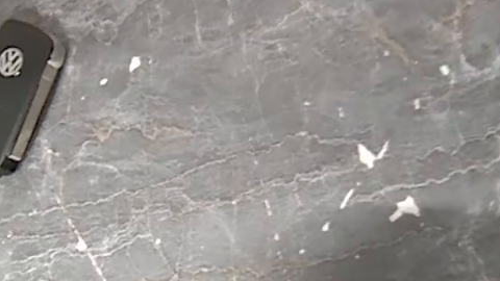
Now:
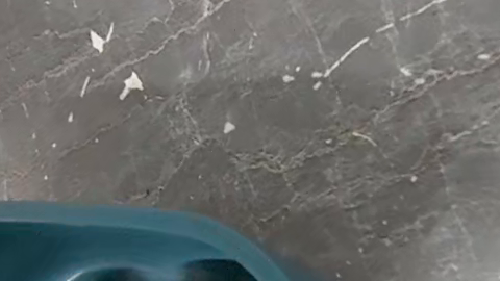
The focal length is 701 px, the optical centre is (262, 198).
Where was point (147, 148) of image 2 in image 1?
[419, 276]
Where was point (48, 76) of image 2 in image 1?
[300, 179]
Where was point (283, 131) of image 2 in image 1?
out of view
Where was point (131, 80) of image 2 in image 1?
[406, 204]
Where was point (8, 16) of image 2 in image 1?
[257, 107]
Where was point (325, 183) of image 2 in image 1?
out of view
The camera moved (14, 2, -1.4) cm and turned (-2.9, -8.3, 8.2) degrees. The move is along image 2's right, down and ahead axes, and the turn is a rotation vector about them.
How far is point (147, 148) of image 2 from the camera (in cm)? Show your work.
Same point in image 1: (419, 276)
Lens distortion: small
With the camera's turn undone = (419, 276) rotated by (2.9, 8.3, -8.2) degrees = (536, 211)
Disparity in x = 536 - 147 = 389 px
Pixels from centre = 536 - 262 = 274 px
Depth = (focal length · move right - pixels from centre · move ahead) / disparity = (701 · 14 - 274 · (-1.4)) / 389 = (9814 - (-383.6)) / 389 = 10197.6 / 389 = 26.2 cm
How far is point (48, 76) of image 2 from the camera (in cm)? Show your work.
Same point in image 1: (300, 179)
Lens distortion: small, but non-square pixels can throw off triangulation
Depth ≈ 28.6 cm
